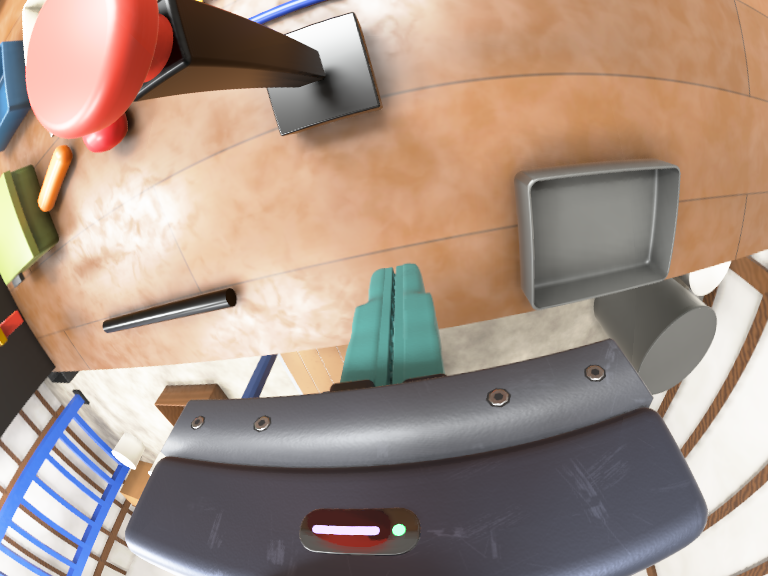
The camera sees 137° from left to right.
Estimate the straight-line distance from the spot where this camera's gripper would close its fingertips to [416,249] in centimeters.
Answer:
15.9

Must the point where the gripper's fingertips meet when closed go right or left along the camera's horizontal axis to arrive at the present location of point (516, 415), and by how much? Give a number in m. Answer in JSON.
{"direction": "right", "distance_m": 0.017}

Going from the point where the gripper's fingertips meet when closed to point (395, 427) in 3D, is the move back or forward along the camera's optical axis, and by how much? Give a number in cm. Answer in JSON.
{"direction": "back", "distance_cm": 9.6}

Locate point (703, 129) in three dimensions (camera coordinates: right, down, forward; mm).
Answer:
(368, -182, 202)

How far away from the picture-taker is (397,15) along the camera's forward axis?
0.197 metres

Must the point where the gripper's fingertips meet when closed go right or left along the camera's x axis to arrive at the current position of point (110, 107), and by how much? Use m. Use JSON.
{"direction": "left", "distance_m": 0.054}

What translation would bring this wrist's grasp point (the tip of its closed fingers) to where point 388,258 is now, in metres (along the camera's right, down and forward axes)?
(-0.003, -0.027, 0.160)

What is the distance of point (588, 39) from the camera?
0.187 meters

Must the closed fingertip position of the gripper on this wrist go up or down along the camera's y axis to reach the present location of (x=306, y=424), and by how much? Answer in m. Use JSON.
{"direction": "down", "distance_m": 0.030}

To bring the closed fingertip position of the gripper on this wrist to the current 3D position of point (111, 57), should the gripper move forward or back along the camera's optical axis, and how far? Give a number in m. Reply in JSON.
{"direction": "back", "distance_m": 0.125}

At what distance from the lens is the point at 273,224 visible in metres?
0.299

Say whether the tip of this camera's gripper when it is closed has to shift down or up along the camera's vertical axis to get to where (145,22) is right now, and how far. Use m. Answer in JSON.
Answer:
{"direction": "up", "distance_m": 0.041}

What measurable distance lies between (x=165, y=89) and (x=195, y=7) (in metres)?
0.023

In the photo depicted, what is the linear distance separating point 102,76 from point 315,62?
164 mm

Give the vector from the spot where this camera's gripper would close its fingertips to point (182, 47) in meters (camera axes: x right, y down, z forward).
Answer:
(-0.052, -0.052, -0.106)

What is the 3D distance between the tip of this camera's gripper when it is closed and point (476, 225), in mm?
169

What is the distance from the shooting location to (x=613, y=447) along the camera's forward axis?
0.038 m

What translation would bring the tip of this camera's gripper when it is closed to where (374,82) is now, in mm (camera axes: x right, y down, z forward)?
(-14, -147, 46)

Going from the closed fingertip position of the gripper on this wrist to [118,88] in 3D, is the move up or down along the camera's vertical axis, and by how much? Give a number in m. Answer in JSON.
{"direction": "up", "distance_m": 0.031}

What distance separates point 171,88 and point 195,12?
0.85 inches
